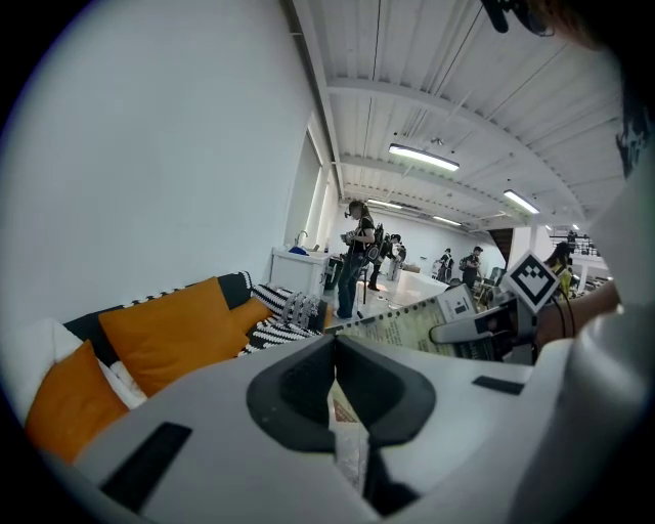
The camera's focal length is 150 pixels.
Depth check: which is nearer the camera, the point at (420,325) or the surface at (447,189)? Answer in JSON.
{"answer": "point at (420,325)"}

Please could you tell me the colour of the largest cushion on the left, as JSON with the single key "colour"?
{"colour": "orange"}

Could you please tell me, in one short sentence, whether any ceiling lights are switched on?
Yes, several ceiling lights are on.

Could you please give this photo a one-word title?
Workshop

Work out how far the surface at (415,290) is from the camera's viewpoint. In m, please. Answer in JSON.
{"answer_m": 3.15}

